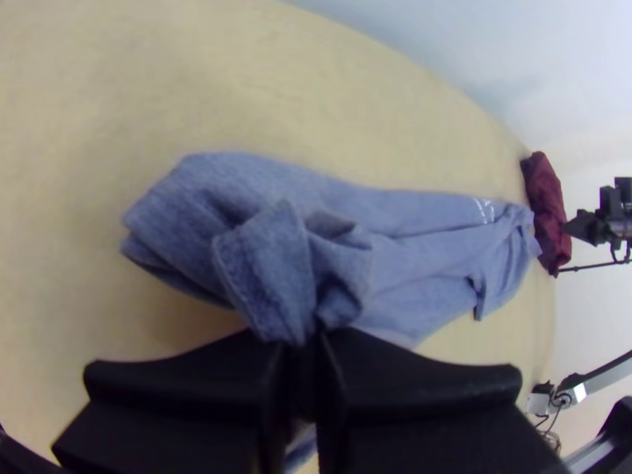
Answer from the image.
what is distance of the surface at (461, 351) to the camera
A. 158 mm
B. 336 mm
-> B
Which has the larger distance to the camera, the surface at (293, 297) or the surface at (274, 116)?
A. the surface at (274, 116)
B. the surface at (293, 297)
-> A
The surface at (461, 351) to the surface at (274, 116), how far?
A. 343 mm
B. 527 mm
C. 808 mm
D. 224 mm
-> A
